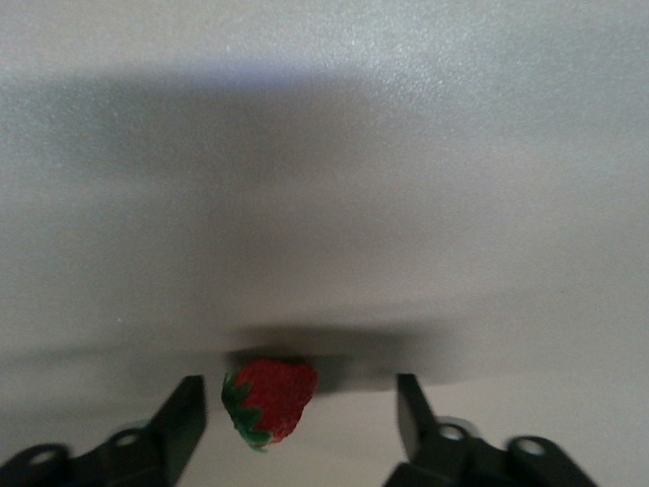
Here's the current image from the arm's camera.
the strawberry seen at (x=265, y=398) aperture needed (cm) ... 3.6
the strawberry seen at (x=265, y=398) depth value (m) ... 0.141
